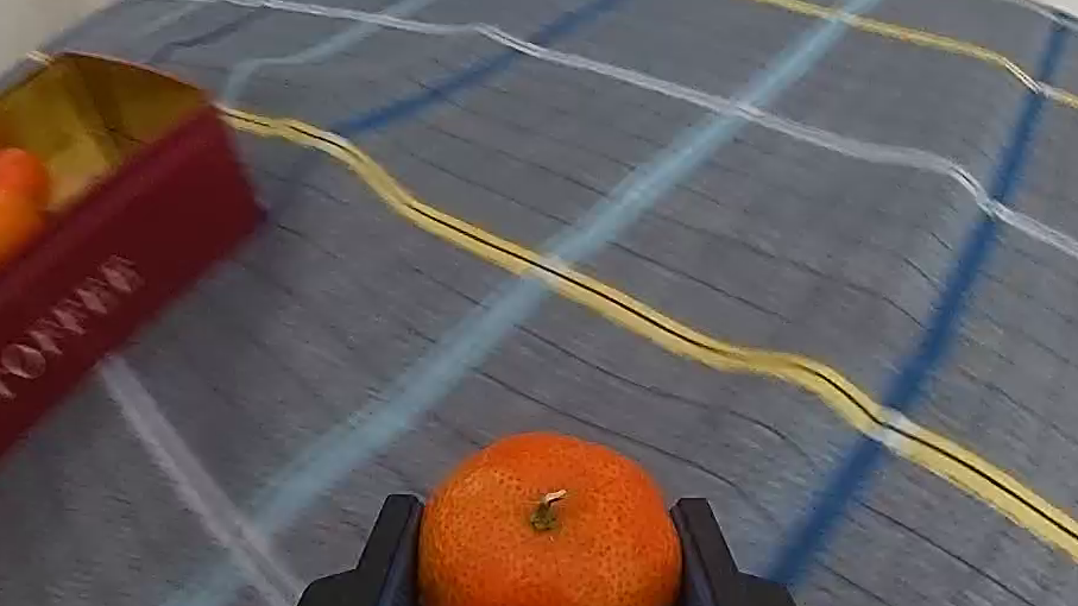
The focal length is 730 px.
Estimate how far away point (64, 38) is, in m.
0.480
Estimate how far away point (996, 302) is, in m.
0.178
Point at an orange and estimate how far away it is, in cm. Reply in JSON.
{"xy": [549, 540], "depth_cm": 9.6}
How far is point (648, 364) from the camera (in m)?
0.179
